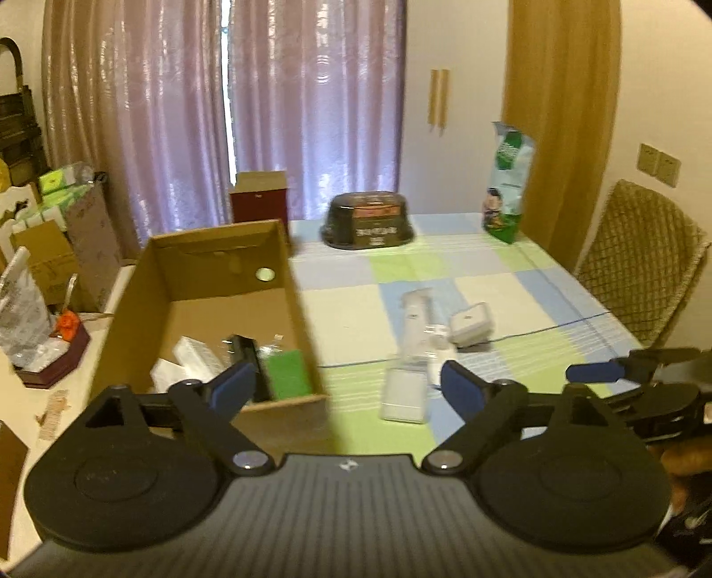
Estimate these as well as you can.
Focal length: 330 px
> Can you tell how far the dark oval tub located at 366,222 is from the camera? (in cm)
66.4 cm.
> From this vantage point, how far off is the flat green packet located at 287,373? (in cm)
26.9 cm.
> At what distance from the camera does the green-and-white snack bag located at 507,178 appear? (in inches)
26.2 in.
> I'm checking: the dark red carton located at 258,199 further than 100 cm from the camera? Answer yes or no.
No.
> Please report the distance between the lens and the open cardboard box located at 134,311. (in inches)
13.8 in.
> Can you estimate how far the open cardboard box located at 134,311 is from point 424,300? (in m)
0.419 m.
